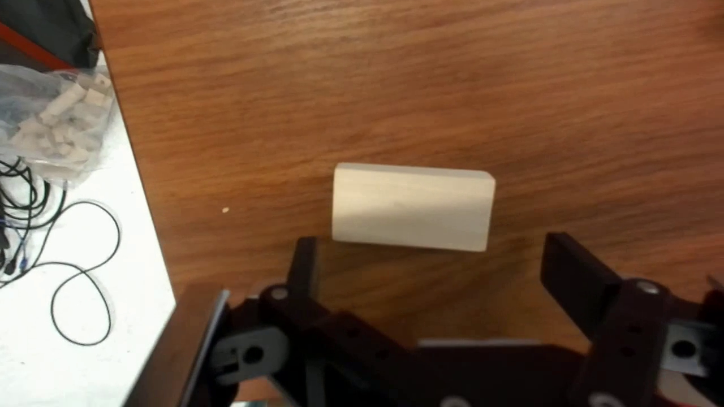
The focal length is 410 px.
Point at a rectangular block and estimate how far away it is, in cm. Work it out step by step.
Pixel: (418, 207)
Endpoints: (333, 200), (490, 212)
Span in the image = √((490 - 333)² + (212 - 200)²) = 157 px
Real span ≈ 6.0 cm
Depth = focal length × real span / span in the image = 410 × 6.0 / 157 = 15.7 cm
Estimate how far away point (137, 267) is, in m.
0.987
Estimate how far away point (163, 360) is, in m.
0.088
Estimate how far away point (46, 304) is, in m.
1.028
